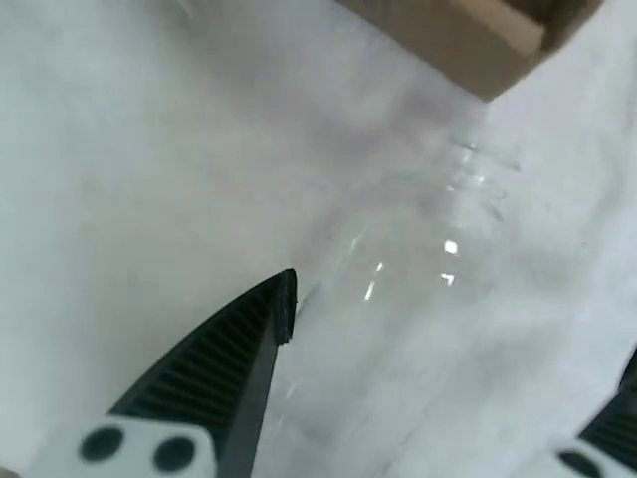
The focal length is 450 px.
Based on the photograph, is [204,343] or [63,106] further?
[63,106]

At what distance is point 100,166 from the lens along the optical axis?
168 millimetres

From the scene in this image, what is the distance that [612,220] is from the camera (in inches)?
5.07

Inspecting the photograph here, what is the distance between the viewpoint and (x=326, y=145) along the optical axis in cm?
14.6

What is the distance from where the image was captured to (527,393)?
0.141 metres

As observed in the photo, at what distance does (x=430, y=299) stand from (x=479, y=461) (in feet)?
0.182

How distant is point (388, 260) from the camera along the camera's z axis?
0.479ft

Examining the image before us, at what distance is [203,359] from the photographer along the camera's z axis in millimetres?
97

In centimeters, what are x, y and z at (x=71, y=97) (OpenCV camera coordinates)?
(-8.9, -5.0, 16.6)

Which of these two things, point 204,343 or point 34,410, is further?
point 34,410

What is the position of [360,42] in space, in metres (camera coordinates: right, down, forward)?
(0.015, -0.059, 0.140)

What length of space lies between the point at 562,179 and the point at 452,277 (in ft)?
0.138

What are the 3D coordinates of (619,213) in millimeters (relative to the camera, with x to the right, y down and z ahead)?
(86, -6, 128)

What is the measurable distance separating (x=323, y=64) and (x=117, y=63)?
0.076 metres

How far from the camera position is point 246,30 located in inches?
5.89

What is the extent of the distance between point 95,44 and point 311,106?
0.085 m

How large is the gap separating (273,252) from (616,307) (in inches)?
4.16

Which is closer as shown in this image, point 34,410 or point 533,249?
point 533,249

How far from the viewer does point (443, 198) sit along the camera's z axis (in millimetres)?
139

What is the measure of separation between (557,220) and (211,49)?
0.123 meters

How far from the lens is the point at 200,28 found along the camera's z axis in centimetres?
15.4
